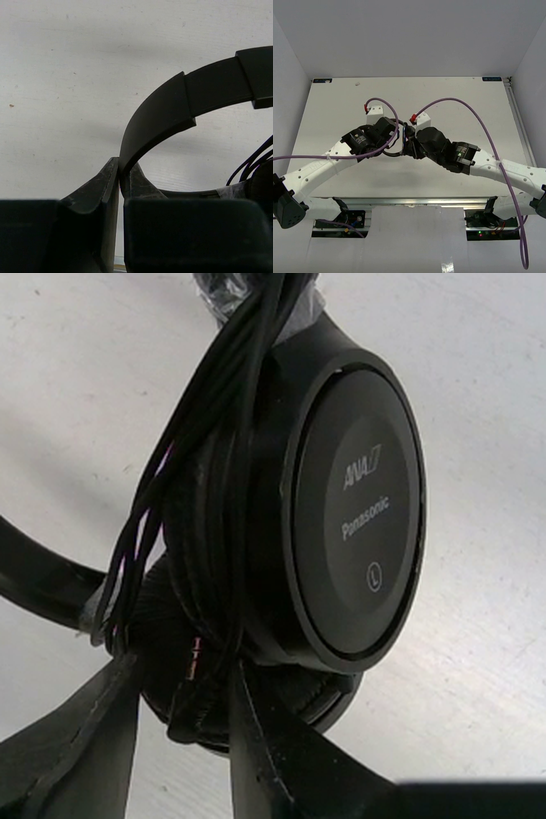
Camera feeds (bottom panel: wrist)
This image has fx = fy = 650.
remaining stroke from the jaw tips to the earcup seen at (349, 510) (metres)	0.024
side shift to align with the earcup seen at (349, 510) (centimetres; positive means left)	-3.7
